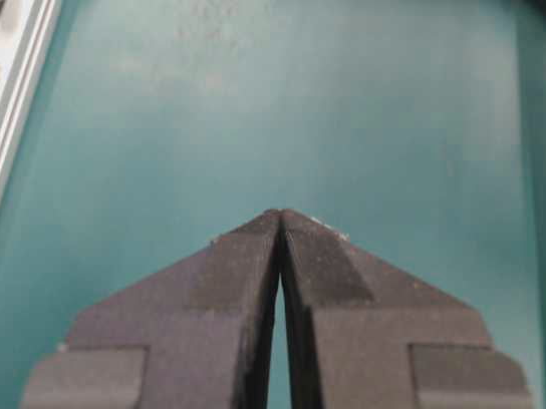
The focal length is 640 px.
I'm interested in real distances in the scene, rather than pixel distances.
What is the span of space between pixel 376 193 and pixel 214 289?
0.171 m

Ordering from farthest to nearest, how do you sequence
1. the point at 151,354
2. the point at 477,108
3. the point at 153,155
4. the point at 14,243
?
the point at 477,108 → the point at 153,155 → the point at 14,243 → the point at 151,354

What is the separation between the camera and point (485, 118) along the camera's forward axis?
28.6 centimetres

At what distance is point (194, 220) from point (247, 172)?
3.0cm

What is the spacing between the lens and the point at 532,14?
31.4cm

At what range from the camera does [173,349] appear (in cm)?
8.9

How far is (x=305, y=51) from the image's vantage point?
0.969ft

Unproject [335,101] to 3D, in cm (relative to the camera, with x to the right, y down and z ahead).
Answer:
(2.8, -4.6, 28.5)

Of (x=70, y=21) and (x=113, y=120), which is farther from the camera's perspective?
(x=70, y=21)

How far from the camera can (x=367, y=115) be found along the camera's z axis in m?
0.282

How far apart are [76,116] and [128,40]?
0.151 ft

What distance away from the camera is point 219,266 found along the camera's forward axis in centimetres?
11.7

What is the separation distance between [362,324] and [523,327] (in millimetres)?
178

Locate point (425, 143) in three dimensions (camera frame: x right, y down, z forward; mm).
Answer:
(66, -26, 278)

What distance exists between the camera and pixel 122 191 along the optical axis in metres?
0.259

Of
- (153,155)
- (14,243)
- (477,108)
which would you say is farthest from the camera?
(477,108)

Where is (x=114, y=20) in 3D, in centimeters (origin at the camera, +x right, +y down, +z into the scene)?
(-7.4, -8.6, 29.6)

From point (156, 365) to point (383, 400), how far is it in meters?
0.032

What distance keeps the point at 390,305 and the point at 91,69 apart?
22.3 centimetres

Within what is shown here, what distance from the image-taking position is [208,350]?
0.089 m

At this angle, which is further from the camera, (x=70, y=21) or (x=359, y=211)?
(x=70, y=21)

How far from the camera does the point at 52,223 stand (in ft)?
0.823
